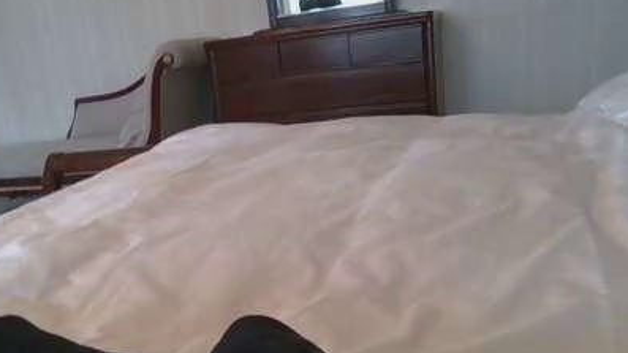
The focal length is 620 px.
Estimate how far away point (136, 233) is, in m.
0.808
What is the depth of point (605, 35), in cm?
304.5
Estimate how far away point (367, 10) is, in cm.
329.7
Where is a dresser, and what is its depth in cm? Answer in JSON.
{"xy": [370, 65], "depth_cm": 297.8}
